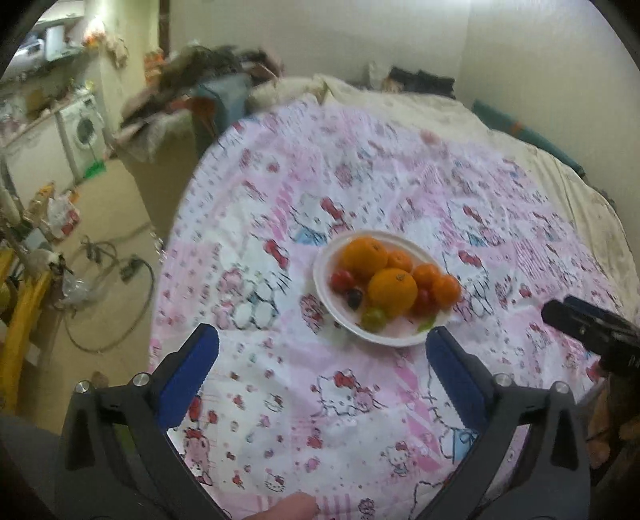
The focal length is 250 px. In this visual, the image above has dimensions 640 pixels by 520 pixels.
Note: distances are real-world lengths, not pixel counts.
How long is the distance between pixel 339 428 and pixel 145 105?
40.26 inches

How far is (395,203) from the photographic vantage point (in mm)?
468

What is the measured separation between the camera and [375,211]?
43.7 cm

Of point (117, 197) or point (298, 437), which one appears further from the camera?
point (117, 197)

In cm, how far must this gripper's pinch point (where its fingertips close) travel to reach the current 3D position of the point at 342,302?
17.9

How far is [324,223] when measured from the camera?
40.0 cm

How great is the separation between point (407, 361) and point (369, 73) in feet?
5.448

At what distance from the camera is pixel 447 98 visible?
1.093 metres

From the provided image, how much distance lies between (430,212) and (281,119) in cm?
43.1

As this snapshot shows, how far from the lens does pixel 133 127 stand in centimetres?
51.2

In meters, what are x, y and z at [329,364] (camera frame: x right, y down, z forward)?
(0.009, 0.116, 0.249)

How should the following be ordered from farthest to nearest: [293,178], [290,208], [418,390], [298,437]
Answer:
[293,178] → [290,208] → [418,390] → [298,437]

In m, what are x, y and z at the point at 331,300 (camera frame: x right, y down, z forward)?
(0.012, 0.052, 0.296)

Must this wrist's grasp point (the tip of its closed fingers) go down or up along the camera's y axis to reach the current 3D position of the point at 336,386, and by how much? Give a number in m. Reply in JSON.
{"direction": "down", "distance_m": 0.099}

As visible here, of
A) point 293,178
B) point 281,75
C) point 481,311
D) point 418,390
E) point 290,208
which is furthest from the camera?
point 281,75

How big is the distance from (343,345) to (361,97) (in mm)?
940

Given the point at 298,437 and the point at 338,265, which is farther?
the point at 338,265

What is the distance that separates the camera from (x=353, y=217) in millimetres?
417

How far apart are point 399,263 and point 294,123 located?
49.6 centimetres

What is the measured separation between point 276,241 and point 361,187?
227 millimetres

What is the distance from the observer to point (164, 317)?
0.283m

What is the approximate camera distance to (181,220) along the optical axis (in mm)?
349

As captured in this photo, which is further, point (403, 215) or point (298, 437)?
point (403, 215)

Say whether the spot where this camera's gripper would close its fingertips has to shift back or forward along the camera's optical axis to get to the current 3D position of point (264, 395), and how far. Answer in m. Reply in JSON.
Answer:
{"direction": "forward", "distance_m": 0.075}

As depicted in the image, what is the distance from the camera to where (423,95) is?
1119mm

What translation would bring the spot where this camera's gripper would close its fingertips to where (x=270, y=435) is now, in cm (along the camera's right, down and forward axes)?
(-4.6, 12.8, 4.7)

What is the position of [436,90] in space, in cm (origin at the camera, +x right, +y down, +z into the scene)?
(74.8, -108.1, 120.5)
